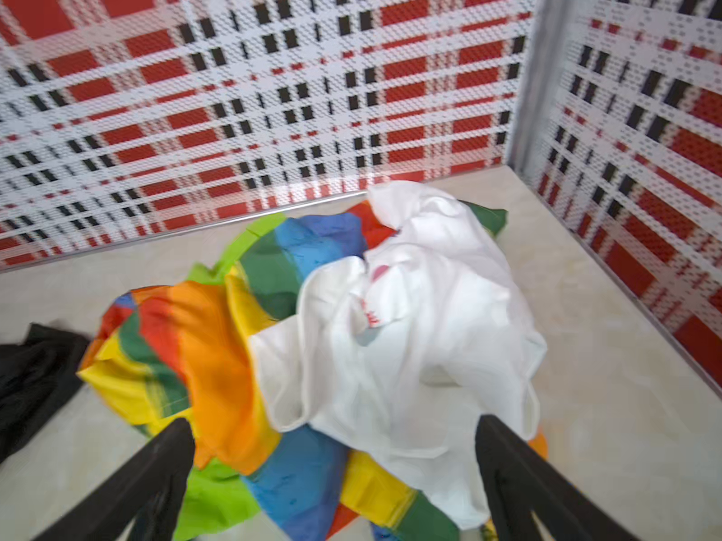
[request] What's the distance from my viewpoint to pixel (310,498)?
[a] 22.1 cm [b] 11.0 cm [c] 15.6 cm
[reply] a
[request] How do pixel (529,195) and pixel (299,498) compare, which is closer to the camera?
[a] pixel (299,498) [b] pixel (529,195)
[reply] a
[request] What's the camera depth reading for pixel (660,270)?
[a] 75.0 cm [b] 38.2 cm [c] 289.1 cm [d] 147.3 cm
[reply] b
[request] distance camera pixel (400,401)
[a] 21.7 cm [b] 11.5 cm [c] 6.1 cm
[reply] a
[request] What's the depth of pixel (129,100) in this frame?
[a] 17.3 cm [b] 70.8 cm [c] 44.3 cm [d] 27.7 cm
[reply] c
